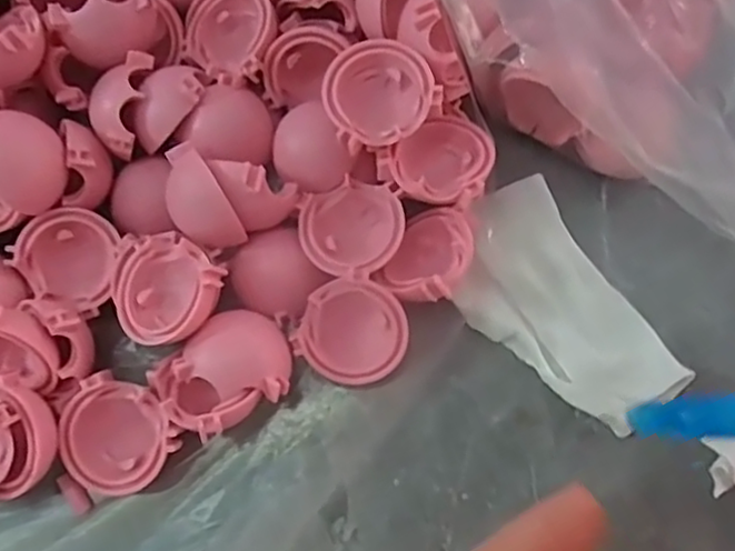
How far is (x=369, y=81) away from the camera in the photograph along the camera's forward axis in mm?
197

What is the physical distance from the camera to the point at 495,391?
0.200 metres

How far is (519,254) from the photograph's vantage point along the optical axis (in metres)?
0.206

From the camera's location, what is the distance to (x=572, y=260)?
0.204 meters

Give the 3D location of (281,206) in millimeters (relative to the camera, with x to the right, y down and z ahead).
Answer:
(-24, -19, 194)

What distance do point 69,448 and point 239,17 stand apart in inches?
5.30

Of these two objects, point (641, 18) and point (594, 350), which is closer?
point (641, 18)

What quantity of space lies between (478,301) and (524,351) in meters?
0.019

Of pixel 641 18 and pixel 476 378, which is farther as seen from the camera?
pixel 476 378

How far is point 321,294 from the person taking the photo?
19.3 cm

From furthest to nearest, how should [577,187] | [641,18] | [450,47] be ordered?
[577,187] > [450,47] > [641,18]

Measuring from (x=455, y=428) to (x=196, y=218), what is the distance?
0.093 meters

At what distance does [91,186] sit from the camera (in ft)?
0.660

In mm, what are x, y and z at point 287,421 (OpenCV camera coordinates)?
(-23, 42, 200)

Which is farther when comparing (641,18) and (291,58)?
(291,58)

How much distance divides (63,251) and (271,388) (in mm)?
77

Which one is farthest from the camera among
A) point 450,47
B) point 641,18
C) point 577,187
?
point 577,187

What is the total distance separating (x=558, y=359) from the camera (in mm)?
198

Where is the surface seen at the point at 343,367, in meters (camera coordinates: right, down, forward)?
(-0.007, 0.026, 0.195)

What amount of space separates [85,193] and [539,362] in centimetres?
13.9

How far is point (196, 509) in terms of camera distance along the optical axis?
19.4cm

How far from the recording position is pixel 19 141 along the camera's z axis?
0.190 metres

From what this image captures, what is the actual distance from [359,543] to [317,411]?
3.7 cm
